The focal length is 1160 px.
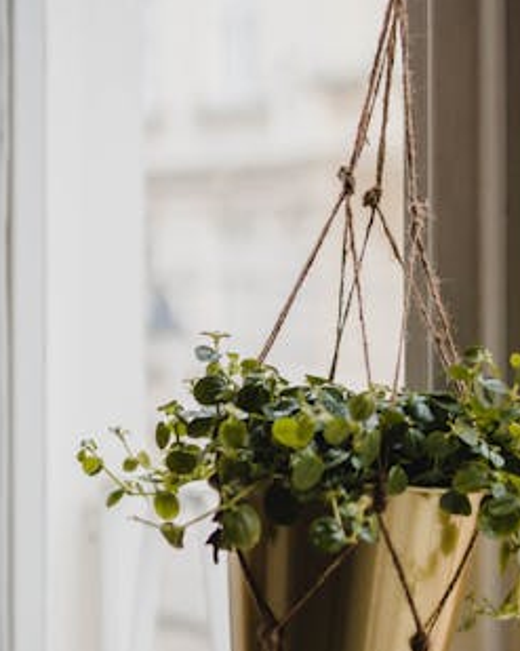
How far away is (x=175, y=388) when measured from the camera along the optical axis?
9.30 ft

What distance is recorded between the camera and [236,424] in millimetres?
669

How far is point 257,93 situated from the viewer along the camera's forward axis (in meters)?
4.31

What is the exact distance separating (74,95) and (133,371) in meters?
0.37

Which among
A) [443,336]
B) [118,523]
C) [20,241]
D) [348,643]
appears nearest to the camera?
[348,643]

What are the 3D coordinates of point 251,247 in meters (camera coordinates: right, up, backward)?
(-0.02, 0.21, -3.15)

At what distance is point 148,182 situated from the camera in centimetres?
182

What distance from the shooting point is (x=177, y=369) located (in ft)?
8.74

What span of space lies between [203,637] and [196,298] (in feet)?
3.02

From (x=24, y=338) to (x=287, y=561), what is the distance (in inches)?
29.6

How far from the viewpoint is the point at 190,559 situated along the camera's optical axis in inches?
104

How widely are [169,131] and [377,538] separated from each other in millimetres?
3752

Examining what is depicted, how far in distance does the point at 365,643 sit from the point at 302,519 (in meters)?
0.08

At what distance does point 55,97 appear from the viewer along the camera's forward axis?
1508 millimetres

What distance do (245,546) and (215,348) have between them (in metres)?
0.17

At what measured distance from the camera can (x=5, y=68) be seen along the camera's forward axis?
4.48 ft

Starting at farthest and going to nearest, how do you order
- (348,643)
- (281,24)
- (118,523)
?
1. (281,24)
2. (118,523)
3. (348,643)

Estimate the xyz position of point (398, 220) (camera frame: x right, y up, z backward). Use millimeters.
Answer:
(155, 117, -1293)

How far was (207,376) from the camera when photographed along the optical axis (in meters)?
0.72

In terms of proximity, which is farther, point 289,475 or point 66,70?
point 66,70

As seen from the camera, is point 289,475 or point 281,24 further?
point 281,24

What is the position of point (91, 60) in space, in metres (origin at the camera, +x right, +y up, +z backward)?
(-0.22, 0.34, -1.57)
